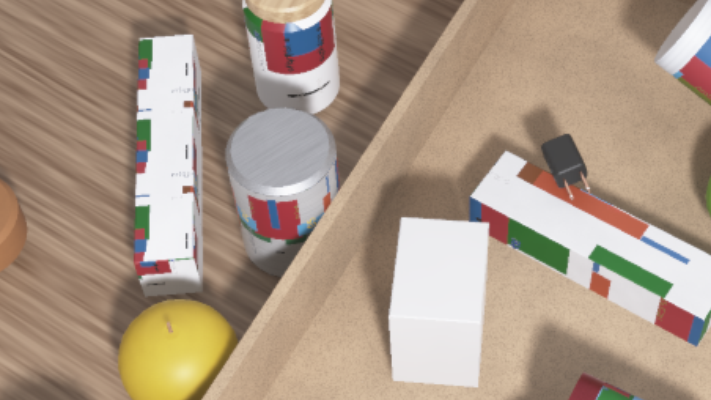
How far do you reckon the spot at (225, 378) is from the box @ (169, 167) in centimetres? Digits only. 19.9
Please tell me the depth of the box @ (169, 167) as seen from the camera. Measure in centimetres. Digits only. 103.6
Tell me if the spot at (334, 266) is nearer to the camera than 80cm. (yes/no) No.
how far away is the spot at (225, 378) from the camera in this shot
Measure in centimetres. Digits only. 90.1
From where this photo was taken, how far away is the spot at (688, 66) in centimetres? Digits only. 99.4
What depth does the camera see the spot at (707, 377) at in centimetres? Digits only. 96.3
